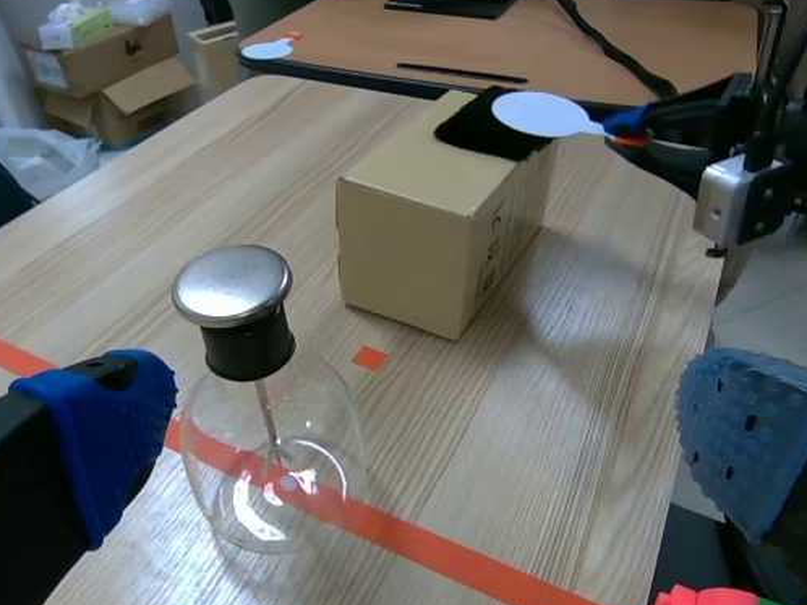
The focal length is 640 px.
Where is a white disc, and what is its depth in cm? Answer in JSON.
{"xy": [535, 112], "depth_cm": 45.3}
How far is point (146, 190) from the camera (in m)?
0.621
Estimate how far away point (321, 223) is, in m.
0.570
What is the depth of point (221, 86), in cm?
193.8
